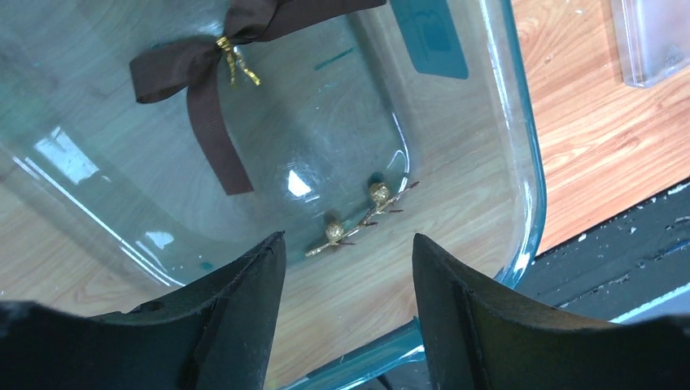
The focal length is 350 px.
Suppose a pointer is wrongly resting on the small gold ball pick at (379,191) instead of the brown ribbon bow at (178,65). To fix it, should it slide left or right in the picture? left
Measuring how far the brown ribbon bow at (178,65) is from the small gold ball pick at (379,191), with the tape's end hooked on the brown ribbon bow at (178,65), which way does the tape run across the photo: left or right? right
